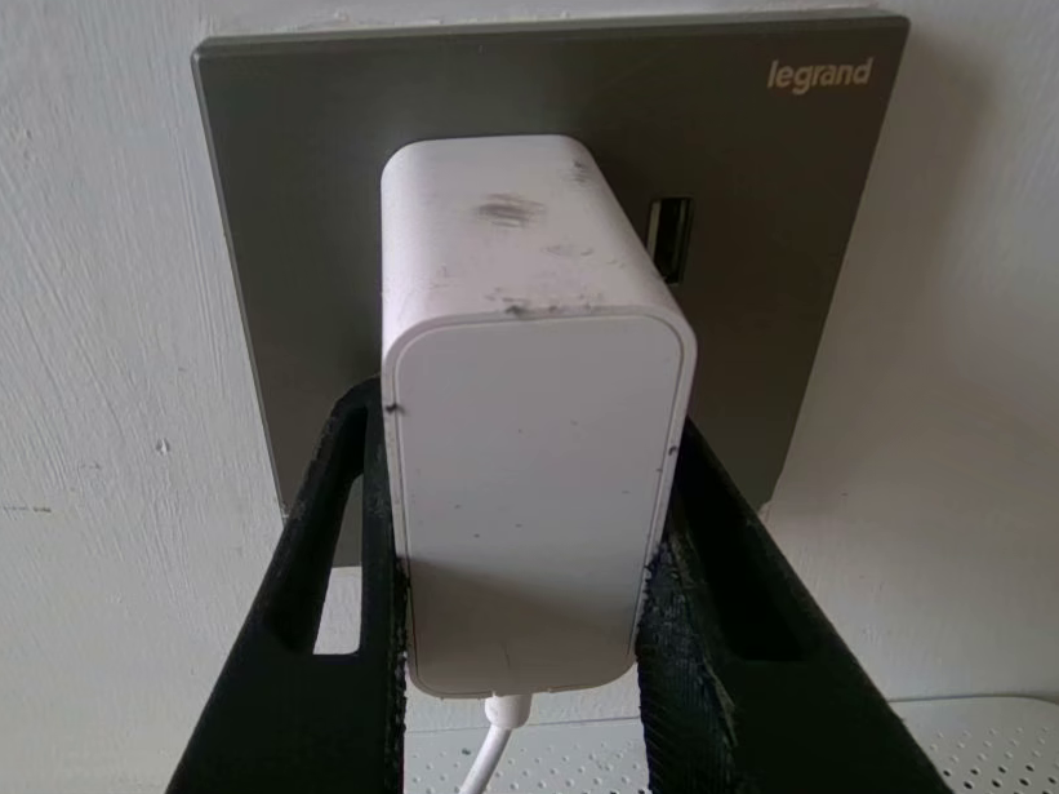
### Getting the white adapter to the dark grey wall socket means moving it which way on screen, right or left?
right

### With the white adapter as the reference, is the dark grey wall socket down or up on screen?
up

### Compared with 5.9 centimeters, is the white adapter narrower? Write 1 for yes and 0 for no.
1

